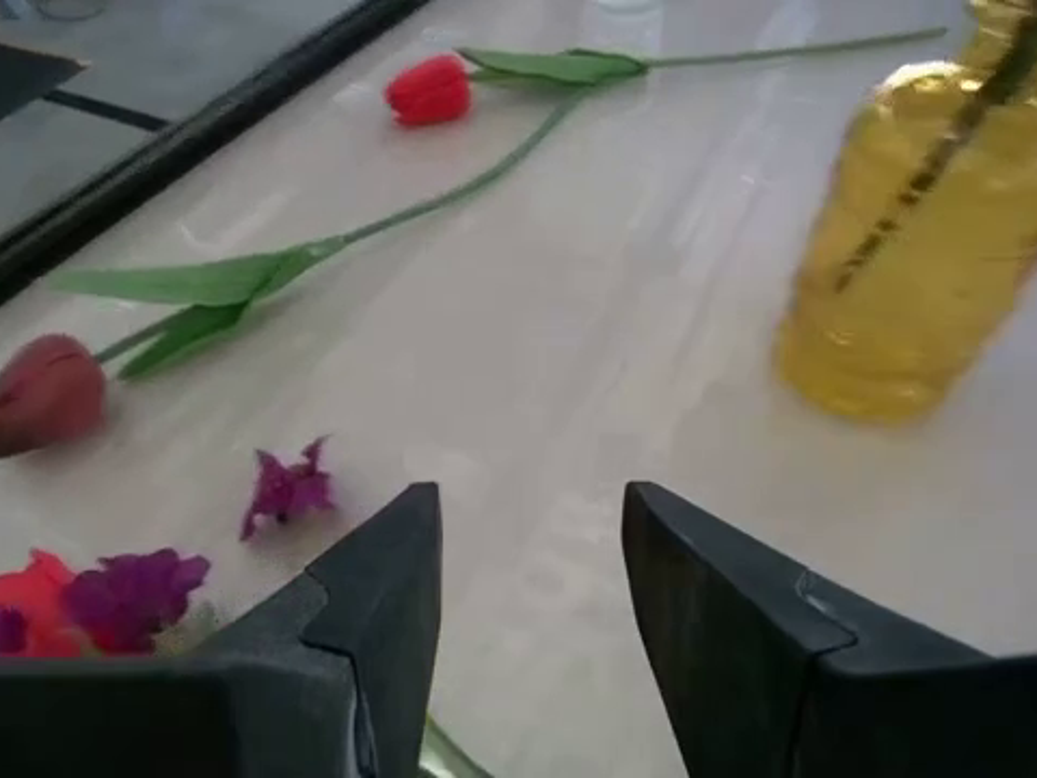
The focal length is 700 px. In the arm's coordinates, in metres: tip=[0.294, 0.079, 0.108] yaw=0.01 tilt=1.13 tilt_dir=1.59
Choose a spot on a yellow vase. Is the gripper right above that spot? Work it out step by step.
Yellow vase: pixel (971, 169)
Going straight down, the gripper lands at: (520, 751)
Offset right in the image ≈ 0.121 m
Offset up in the image ≈ 0.105 m
Image right, in the arm's axes = (cos(yaw), sin(yaw)) = (cos(0.01), sin(0.01)) = (1.000, 0.010)
Image up, in the arm's axes = (-sin(yaw), cos(yaw)) = (-0.010, 1.000)
Move = offset right * image right + offset up * image up = 0.121 * (1.000, 0.010) + 0.105 * (-0.010, 1.000) = (0.120, 0.106) m
Goal = tip + move = (0.294, 0.079) + (0.120, 0.106) = (0.414, 0.185) m
Distance to move = sqrt(0.120^2 + 0.106^2) = 0.160 m
Lined up (within 0.02 m)? 0.160 >= 0.02, so no
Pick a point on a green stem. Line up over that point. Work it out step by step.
Green stem: pixel (856, 44)
Going straight down, the gripper lands at: (520, 751)
Offset right in the image ≈ 0.222 m
Offset up in the image ≈ 0.379 m
Image right, in the arm's axes = (cos(yaw), sin(yaw)) = (cos(0.01), sin(0.01)) = (1.000, 0.010)
Image up, in the arm's axes = (-sin(yaw), cos(yaw)) = (-0.010, 1.000)
Move = offset right * image right + offset up * image up = 0.222 * (1.000, 0.010) + 0.379 * (-0.010, 1.000) = (0.218, 0.381) m
Goal = tip + move = (0.294, 0.079) + (0.218, 0.381) = (0.512, 0.460) m
Distance to move = sqrt(0.218^2 + 0.381^2) = 0.439 m
Lined up to begin with (within 0.02 m)? 0.439 >= 0.02, so no
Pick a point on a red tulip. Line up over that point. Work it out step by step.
Red tulip: pixel (35, 409)
Going straight down, the gripper lands at: (520, 751)
Offset right in the image ≈ -0.164 m
Offset up in the image ≈ 0.105 m
Image right, in the arm's axes = (cos(yaw), sin(yaw)) = (cos(0.01), sin(0.01)) = (1.000, 0.010)
Image up, in the arm's axes = (-sin(yaw), cos(yaw)) = (-0.010, 1.000)
Move = offset right * image right + offset up * image up = -0.164 * (1.000, 0.010) + 0.105 * (-0.010, 1.000) = (-0.165, 0.103) m
Goal = tip + move = (0.294, 0.079) + (-0.165, 0.103) = (0.129, 0.182) m
Distance to move = sqrt((-0.165)^2 + 0.103^2) = 0.195 m
Lined up to begin with (within 0.02 m)? 0.195 >= 0.02, so no
